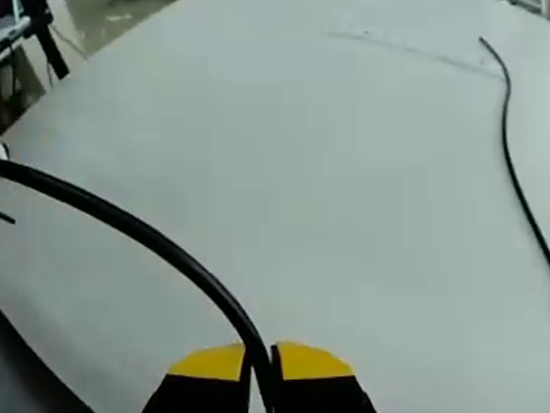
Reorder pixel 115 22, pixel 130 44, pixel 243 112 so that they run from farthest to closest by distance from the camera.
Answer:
pixel 115 22, pixel 130 44, pixel 243 112

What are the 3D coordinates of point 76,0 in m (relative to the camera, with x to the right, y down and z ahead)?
(-2.930, -3.080, 3.427)

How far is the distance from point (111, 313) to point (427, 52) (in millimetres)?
544

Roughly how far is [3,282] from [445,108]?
21.38 inches

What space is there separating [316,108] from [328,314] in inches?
9.18

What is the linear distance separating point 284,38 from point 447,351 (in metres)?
0.485

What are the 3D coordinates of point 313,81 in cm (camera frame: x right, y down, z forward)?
(5.1, -16.0, 39.2)

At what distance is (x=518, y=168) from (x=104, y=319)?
43.3 centimetres

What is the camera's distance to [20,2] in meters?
0.391

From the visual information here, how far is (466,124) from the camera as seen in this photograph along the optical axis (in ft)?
1.076

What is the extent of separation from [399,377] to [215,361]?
0.521 feet

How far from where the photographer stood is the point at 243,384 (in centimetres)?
7.8

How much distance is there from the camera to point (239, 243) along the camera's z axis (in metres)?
0.260

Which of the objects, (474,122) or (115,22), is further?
(115,22)

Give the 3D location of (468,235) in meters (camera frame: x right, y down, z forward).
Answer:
(0.169, 0.027, 0.245)

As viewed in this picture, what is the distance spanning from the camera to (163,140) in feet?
1.132

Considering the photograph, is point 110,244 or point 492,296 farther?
point 110,244

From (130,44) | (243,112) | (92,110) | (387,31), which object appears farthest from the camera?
(130,44)

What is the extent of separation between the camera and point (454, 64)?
0.412m

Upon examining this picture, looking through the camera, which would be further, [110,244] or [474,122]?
[474,122]

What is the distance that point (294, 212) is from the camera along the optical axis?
274 mm

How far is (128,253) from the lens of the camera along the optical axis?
0.259 m

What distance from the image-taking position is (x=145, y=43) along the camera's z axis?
53.0cm
